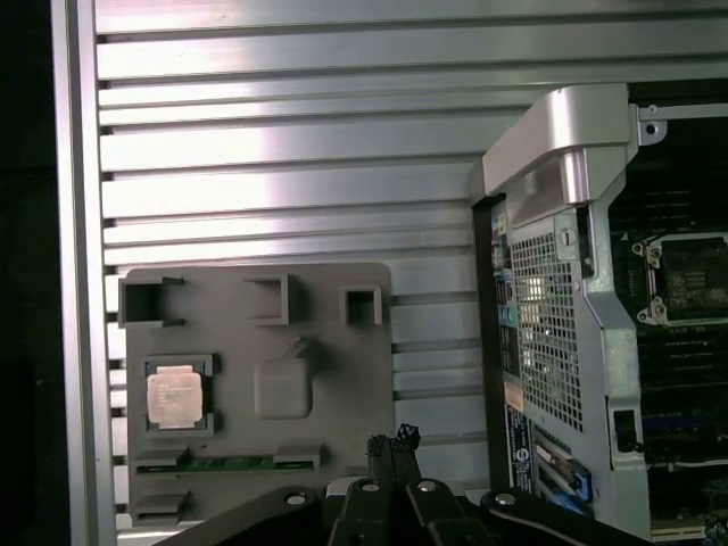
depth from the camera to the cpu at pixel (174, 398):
14.0 inches
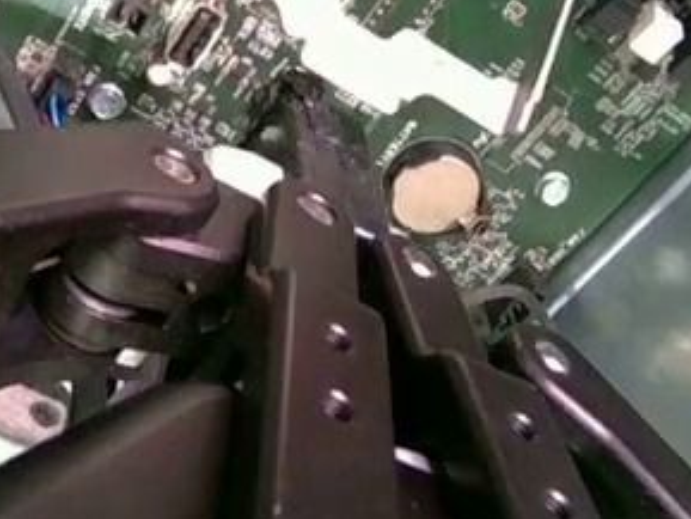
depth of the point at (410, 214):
8.5 inches
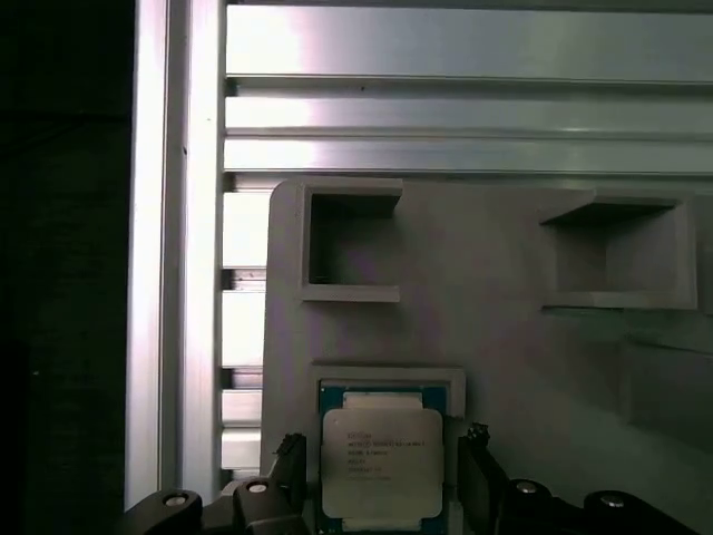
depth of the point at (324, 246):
6.9 inches
